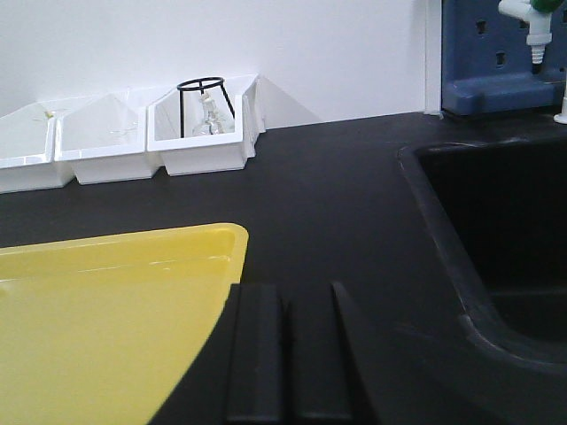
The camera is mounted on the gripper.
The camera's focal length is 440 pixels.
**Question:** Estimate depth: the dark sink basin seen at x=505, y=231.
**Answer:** approximately 700 millimeters

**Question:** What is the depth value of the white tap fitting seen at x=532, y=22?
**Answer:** approximately 499 millimeters

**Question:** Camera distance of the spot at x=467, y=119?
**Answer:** approximately 751 millimeters

